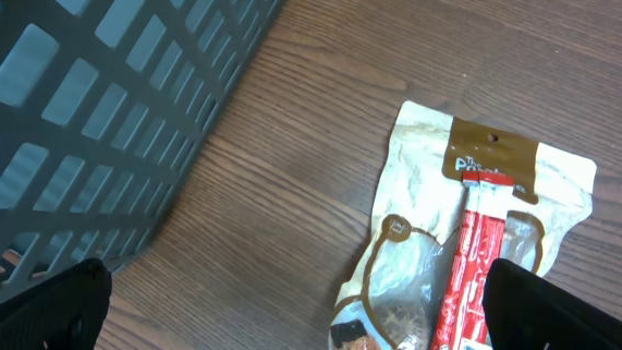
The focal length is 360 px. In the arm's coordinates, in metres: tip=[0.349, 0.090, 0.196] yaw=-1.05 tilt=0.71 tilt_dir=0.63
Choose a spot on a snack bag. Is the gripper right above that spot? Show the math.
Snack bag: at (443, 146)
Going straight down, the gripper lands at: (313, 257)
Gap right in the picture ≈ 0.108 m
Gap up in the picture ≈ 0.089 m
Picture right, in the arm's axes = (cos(yaw), sin(yaw)) = (cos(-1.05), sin(-1.05)) = (0.498, -0.867)
Picture up, in the arm's axes = (-sin(yaw), cos(yaw)) = (0.867, 0.498)
Move = gap right × picture right + gap up × picture up = 0.108 × (0.498, -0.867) + 0.089 × (0.867, 0.498) = (0.131, -0.049) m
Goal = tip + move = (0.349, 0.090) + (0.131, -0.049) = (0.480, 0.041) m
Length of the move = √(0.131² + (-0.049)²) = 0.140 m
Lined up (within 0.02 m)? 0.140 ≥ 0.02, so no
